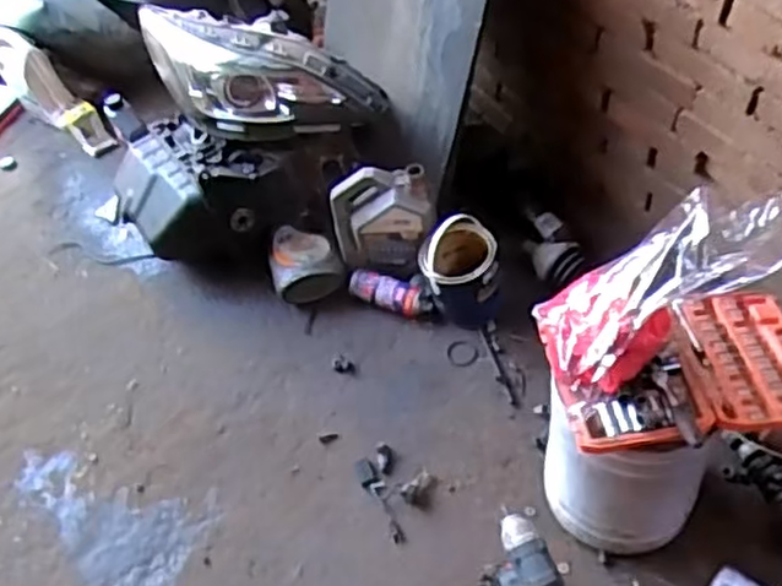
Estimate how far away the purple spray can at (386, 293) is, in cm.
174.8
